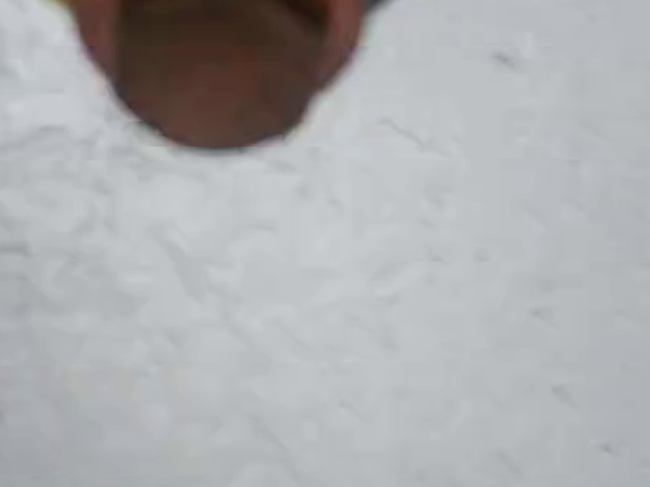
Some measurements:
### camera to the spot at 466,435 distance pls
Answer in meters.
approximately 0.285 meters

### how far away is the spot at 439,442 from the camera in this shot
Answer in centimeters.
approximately 28.7 centimeters

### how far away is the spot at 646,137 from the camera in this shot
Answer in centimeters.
approximately 25.0 centimeters

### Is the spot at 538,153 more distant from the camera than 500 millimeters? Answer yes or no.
no

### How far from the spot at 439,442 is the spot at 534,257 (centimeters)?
approximately 8.0 centimeters

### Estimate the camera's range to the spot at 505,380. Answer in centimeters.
approximately 27.8 centimeters

